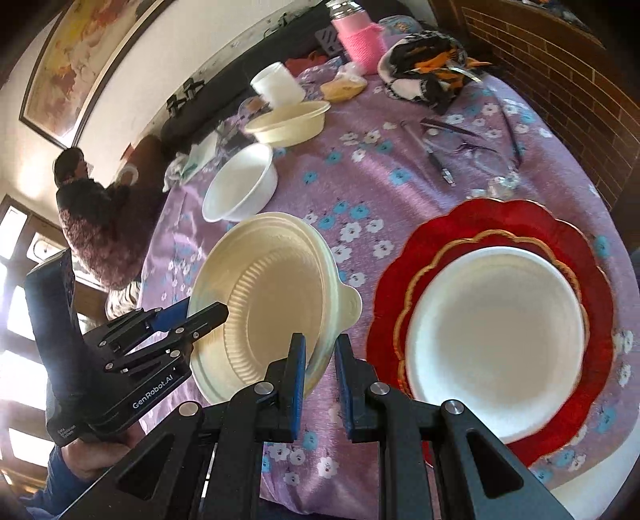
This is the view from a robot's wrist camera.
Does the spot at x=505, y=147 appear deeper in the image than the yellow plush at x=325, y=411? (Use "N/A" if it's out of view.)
N/A

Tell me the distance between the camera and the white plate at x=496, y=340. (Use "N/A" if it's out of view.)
15.5 cm or so.

